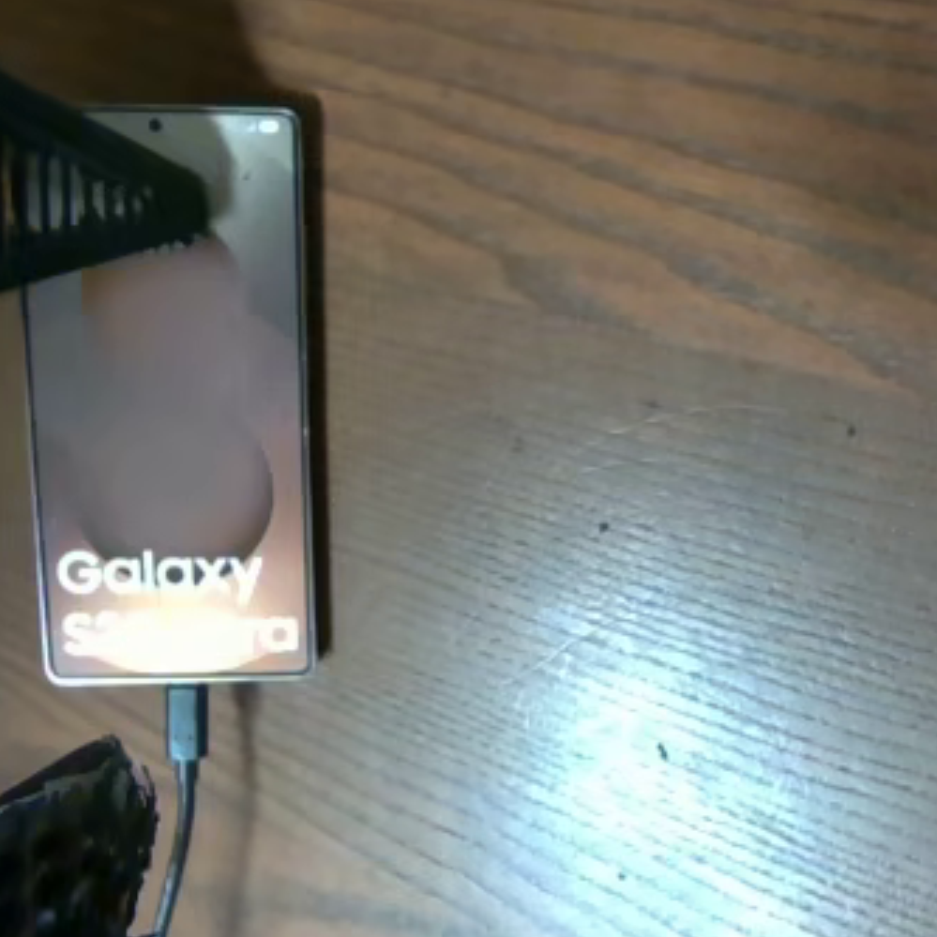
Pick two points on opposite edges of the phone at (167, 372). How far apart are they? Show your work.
Real span ~ 16.4 cm
Edges: (162, 107), (173, 678)
Span in pixels = sqrt((173 - 162)**2 + (678 - 107)**2) = 571 px
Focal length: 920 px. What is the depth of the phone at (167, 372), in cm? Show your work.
Depth = focal length * real span / span in pixels = 920 * 16.4 / 571 = 26.4 cm
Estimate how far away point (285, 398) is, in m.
0.261
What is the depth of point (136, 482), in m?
0.265
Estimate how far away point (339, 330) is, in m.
0.262
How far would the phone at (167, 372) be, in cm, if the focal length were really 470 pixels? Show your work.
Depth = focal length * real span / span in pixels = 470 * 16.4 / 571 = 13.5 cm
